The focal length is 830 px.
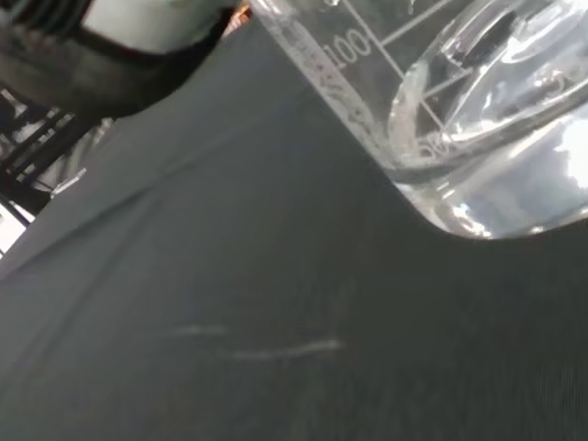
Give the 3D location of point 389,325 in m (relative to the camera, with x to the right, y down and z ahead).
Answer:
(0.030, 0.033, 0.259)

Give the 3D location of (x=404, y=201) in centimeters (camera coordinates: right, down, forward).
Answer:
(4.2, -0.7, 31.8)

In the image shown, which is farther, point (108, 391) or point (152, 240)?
point (152, 240)

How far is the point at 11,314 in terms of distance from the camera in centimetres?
57.2

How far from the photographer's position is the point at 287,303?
31.5 cm

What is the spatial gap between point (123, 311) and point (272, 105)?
0.625 ft

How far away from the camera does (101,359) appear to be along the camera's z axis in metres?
0.40

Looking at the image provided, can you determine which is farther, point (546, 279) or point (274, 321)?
point (274, 321)

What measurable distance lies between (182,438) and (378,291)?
8.6 centimetres

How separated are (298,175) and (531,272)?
19.7 cm

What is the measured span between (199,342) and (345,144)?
12.7cm

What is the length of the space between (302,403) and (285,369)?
0.077 ft

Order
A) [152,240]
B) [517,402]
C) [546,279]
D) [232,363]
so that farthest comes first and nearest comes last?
1. [152,240]
2. [232,363]
3. [546,279]
4. [517,402]

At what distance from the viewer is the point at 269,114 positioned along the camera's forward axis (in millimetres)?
544

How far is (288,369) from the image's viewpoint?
10.93 inches

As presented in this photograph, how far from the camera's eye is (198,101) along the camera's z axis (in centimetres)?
73.1

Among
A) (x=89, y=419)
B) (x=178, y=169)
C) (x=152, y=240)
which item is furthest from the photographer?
(x=178, y=169)

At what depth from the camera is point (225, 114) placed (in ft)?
2.05

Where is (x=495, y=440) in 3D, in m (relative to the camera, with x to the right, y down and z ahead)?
(0.047, 0.051, 0.193)

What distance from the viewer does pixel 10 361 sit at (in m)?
0.49

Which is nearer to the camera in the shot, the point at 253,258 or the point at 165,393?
the point at 165,393

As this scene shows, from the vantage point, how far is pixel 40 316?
0.53 m

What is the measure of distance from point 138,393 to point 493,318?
16.7cm
